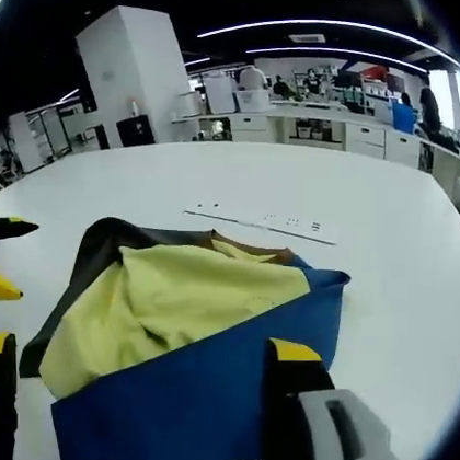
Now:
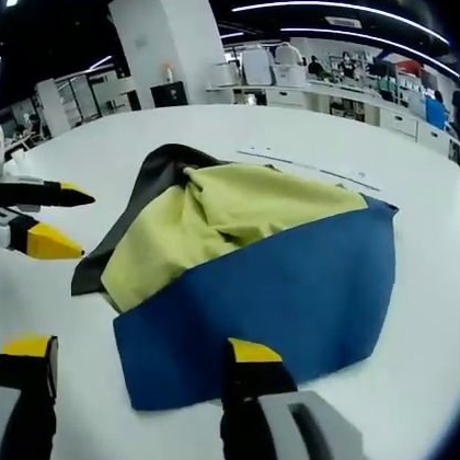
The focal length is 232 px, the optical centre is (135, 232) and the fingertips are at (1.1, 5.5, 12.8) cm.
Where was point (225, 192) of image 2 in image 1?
[152, 280]
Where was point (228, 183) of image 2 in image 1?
[157, 269]
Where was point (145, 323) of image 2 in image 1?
[77, 413]
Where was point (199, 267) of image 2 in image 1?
[113, 375]
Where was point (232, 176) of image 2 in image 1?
[163, 261]
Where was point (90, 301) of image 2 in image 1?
[33, 385]
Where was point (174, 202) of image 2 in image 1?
[107, 286]
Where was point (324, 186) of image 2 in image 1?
[262, 266]
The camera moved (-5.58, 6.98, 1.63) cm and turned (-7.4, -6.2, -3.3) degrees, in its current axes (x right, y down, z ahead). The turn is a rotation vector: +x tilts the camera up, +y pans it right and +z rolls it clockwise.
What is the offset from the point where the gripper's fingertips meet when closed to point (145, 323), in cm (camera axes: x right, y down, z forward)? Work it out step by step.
In image 1: (77, 413)
Lens distortion: too large to triangulate
Estimated depth ~ 16.8 cm
Right of the camera ~ 0.7 cm
Down from the camera ~ 7.0 cm
From the fingertips = (right, down, depth) - fingertips = (0.7, 7.0, 16.8) - (1.1, 5.5, 12.8) = (-0.4, 1.5, 4.0) cm
Would closing now pinch that exact spot? no
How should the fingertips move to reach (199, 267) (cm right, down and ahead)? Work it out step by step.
In image 1: (113, 375)
Lens distortion: too large to triangulate
Estimated depth ~ 16.0 cm
Right of the camera ~ 4.6 cm
Down from the camera ~ 2.5 cm
From the fingertips = (right, down, depth) - fingertips = (4.6, 2.5, 16.0) - (1.1, 5.5, 12.8) = (3.5, -3.0, 3.2) cm
Would closing now pinch that exact spot? no
